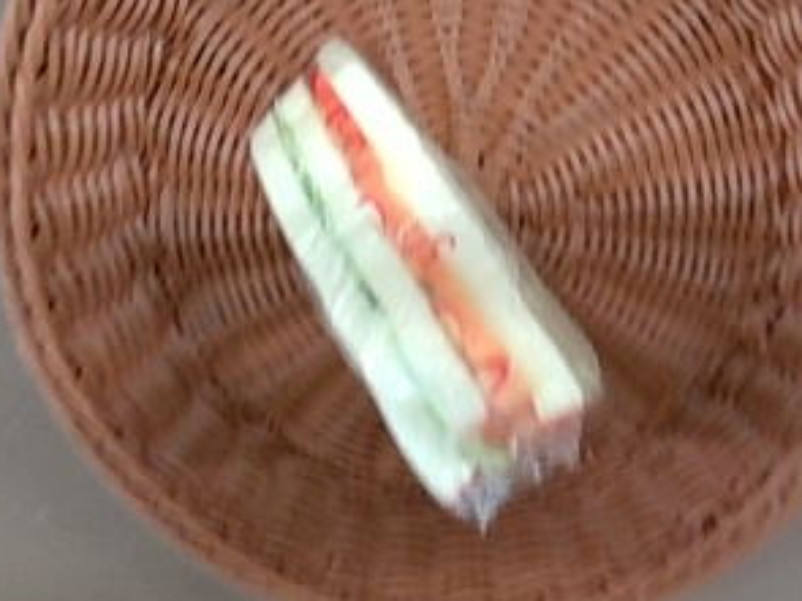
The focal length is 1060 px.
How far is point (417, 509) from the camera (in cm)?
40.0
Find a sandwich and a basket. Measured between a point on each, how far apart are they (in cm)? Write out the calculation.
Sandwich: at (422, 286), depth: about 29.2 cm
Basket: at (754, 110), depth: about 35.5 cm
Difference in the image plane: about 12.8 cm
Depth difference = 35.5 - 29.2 = 6.3 cm
Distance = sqrt(difference in the image plane^2 + depth difference^2) = sqrt(12.8^2 + 6.3^2) = 14.3 cm
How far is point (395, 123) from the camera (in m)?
0.311
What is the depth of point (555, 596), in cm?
37.9
